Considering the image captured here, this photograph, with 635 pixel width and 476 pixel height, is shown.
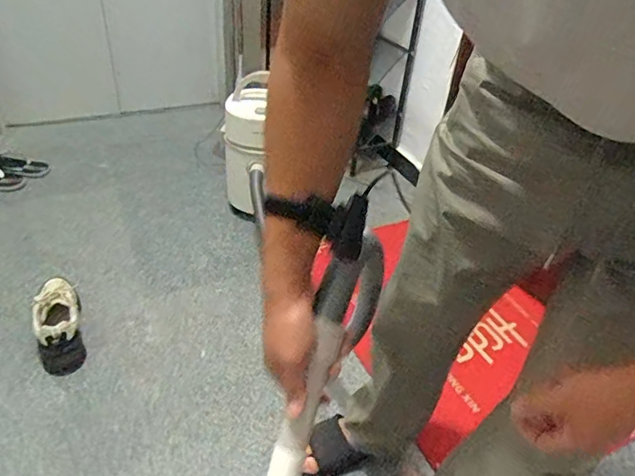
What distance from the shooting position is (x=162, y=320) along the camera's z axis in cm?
129.9

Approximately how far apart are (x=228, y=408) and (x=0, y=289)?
2.271 ft

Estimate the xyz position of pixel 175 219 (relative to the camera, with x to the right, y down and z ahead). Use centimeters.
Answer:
(-46.5, -6.1, 166.6)

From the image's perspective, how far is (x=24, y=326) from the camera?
1.28 meters

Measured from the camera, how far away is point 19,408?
3.556 feet

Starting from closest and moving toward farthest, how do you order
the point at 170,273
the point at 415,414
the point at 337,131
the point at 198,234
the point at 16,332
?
the point at 337,131 < the point at 415,414 < the point at 16,332 < the point at 170,273 < the point at 198,234

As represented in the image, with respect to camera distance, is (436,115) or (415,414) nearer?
(415,414)

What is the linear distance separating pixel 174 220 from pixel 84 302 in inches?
17.41

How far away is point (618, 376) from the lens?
0.45 m

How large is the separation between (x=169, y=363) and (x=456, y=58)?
4.077 ft

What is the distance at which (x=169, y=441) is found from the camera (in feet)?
3.44

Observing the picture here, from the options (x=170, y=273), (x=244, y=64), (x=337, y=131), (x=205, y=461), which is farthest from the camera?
(x=244, y=64)

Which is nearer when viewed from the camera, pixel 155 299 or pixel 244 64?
pixel 155 299

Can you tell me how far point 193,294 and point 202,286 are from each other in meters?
0.04

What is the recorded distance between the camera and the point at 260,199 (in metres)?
1.48

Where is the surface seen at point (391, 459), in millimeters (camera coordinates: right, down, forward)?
(151, 451, 1033)

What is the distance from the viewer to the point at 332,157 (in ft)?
1.66

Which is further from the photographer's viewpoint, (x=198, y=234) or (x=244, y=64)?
(x=244, y=64)

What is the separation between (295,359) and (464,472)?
458 mm

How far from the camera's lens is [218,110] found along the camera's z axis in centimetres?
231.5

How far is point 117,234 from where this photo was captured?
5.111ft

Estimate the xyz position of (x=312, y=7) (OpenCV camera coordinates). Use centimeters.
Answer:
(-0.4, -20.2, 44.5)

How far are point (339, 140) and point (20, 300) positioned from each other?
1164mm
